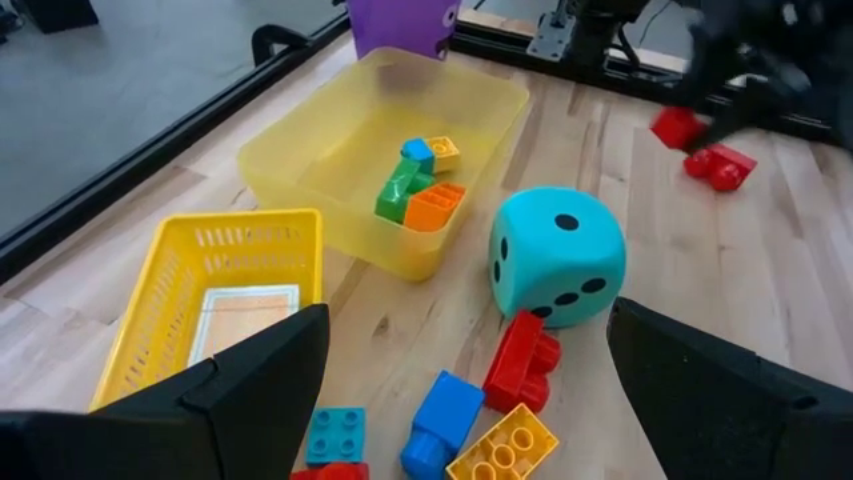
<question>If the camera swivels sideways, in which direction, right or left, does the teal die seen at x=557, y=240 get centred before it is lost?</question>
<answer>Right</answer>
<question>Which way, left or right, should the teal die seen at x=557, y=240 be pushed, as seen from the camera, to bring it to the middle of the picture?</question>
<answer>Left</answer>
